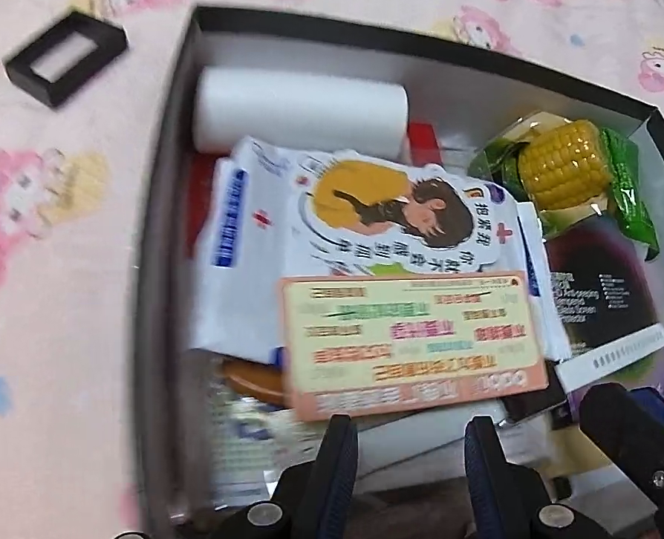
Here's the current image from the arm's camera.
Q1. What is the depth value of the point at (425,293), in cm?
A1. Roughly 18.2 centimetres from the viewpoint.

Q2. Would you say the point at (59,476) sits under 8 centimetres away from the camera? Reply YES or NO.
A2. NO

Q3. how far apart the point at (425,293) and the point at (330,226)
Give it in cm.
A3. ~4.8 centimetres

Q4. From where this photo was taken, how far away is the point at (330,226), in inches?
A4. Close to 7.4 inches.

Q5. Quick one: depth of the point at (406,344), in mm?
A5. I'd estimate 173 millimetres.

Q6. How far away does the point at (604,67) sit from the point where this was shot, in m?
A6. About 0.376 metres.

